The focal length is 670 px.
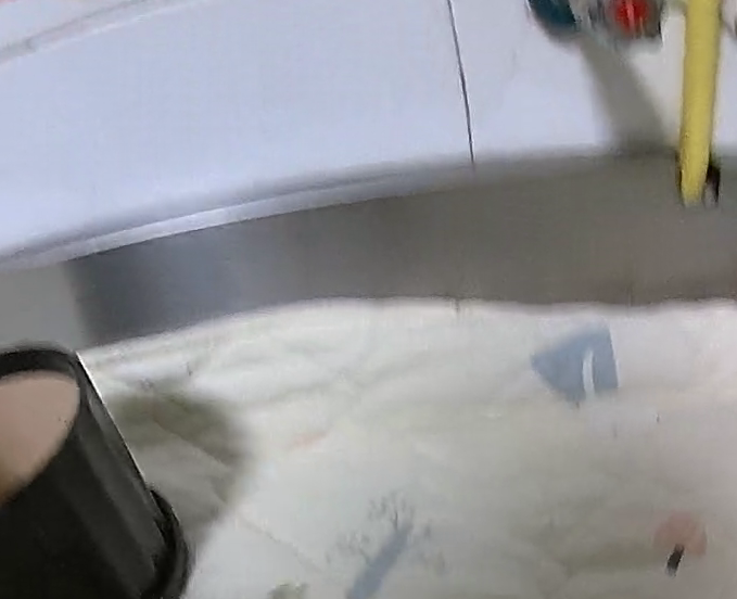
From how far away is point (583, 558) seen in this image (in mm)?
267

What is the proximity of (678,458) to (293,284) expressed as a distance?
214 millimetres

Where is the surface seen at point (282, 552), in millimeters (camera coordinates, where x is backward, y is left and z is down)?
(-287, 37, 115)

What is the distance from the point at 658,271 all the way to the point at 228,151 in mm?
239

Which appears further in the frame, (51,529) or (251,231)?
(251,231)

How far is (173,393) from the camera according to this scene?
362 mm

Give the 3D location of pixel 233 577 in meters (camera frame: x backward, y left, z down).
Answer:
(-0.277, 0.059, 0.125)

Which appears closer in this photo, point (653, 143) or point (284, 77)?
point (284, 77)

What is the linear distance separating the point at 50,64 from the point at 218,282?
5.69 inches

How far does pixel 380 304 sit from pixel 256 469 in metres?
0.11

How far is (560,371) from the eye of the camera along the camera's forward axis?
1.095 feet

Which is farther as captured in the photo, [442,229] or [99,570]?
[442,229]

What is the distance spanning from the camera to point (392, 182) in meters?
0.33

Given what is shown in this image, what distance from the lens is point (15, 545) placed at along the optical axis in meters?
0.20

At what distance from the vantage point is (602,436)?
31.7cm

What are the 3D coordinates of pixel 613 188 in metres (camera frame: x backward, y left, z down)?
(-0.329, -0.128, -0.063)

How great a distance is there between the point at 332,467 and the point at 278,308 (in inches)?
3.47

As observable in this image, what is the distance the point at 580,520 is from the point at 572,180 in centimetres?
16.2

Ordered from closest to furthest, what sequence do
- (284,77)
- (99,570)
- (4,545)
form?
(4,545), (99,570), (284,77)

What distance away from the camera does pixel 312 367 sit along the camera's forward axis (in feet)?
1.15

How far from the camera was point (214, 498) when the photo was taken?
0.32 meters

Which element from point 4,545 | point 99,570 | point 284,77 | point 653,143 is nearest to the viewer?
point 4,545

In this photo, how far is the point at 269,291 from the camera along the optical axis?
1.142 feet
